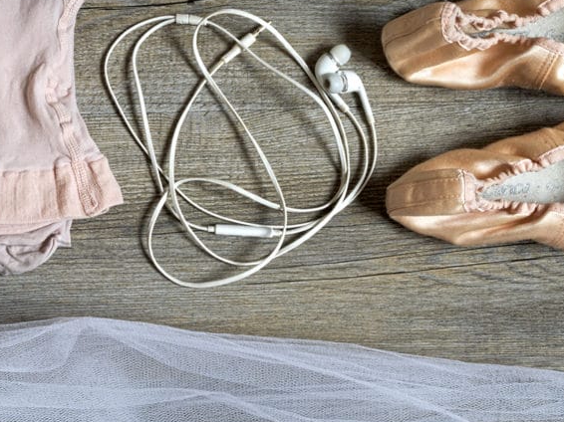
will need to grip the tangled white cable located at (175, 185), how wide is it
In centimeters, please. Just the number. 15.2
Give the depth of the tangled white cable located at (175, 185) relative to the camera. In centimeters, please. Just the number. 61.2
